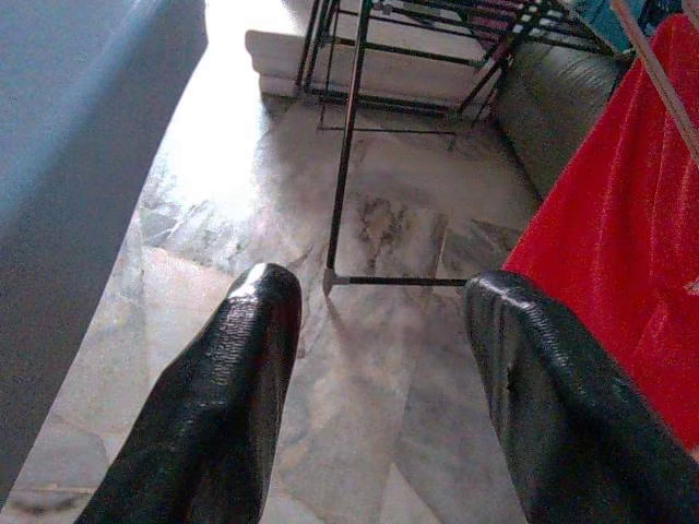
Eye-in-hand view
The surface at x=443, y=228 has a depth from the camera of 1210 mm.
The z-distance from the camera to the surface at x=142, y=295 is 864 mm.
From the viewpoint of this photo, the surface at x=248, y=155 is 1227 mm away.
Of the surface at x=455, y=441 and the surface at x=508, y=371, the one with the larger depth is the surface at x=455, y=441.
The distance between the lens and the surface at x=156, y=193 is 1046 mm.
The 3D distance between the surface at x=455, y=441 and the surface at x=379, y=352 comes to 220 mm.
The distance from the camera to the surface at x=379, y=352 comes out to 905 mm.
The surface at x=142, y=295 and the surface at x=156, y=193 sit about 296 mm from each other.
